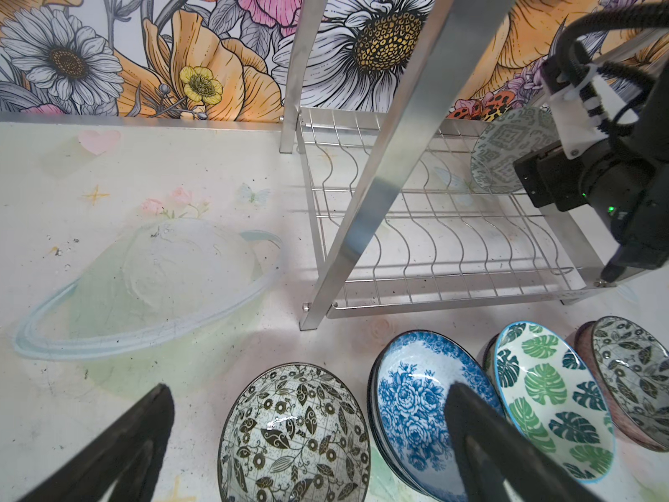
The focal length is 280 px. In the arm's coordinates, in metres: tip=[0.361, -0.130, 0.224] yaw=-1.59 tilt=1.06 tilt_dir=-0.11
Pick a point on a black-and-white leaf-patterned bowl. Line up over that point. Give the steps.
Black-and-white leaf-patterned bowl: pixel (294, 450)
Spot straight below the gripper: (272, 429)
Gap right in the picture ~ 0.022 m
Gap up in the picture ~ -0.016 m
Picture right, in the arm's axes = (cos(yaw), sin(yaw)) = (cos(-1.59), sin(-1.59)) = (-0.019, -1.000)
Picture up, in the arm's axes = (-sin(yaw), cos(yaw)) = (1.000, -0.019)
Move = gap right * picture right + gap up * picture up = 0.022 * (-0.019, -1.000) + (-0.016) * (1.000, -0.019) = (-0.016, -0.022) m
Target = tip + move = (0.361, -0.130) + (-0.016, -0.022) = (0.345, -0.152) m
Length of the move = sqrt((-0.016)**2 + (-0.022)**2) = 0.027 m
Already lined up (within 0.02 m)? 0.027 >= 0.02, so no
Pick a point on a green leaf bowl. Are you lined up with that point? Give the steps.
Green leaf bowl: pixel (554, 403)
Spot straight below the gripper: (272, 429)
Gap right in the picture ~ 0.288 m
Gap up in the picture ~ 0.020 m
Picture right, in the arm's axes = (cos(yaw), sin(yaw)) = (cos(-1.59), sin(-1.59)) = (-0.019, -1.000)
Picture up, in the arm's axes = (-sin(yaw), cos(yaw)) = (1.000, -0.019)
Move = gap right * picture right + gap up * picture up = 0.288 * (-0.019, -1.000) + 0.020 * (1.000, -0.019) = (0.015, -0.288) m
Target = tip + move = (0.361, -0.130) + (0.015, -0.288) = (0.376, -0.418) m
Length of the move = sqrt(0.015**2 + (-0.288)**2) = 0.288 m
Lined up (within 0.02 m)? 0.288 >= 0.02, so no
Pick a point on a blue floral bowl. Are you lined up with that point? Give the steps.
Blue floral bowl: pixel (423, 361)
Spot straight below the gripper: (272, 429)
Gap right in the picture ~ 0.145 m
Gap up in the picture ~ 0.053 m
Picture right, in the arm's axes = (cos(yaw), sin(yaw)) = (cos(-1.59), sin(-1.59)) = (-0.019, -1.000)
Picture up, in the arm's axes = (-sin(yaw), cos(yaw)) = (1.000, -0.019)
Move = gap right * picture right + gap up * picture up = 0.145 * (-0.019, -1.000) + 0.053 * (1.000, -0.019) = (0.050, -0.146) m
Target = tip + move = (0.361, -0.130) + (0.050, -0.146) = (0.411, -0.276) m
Length of the move = sqrt(0.050**2 + (-0.146)**2) = 0.154 m
Lined up (within 0.02 m)? 0.154 >= 0.02, so no
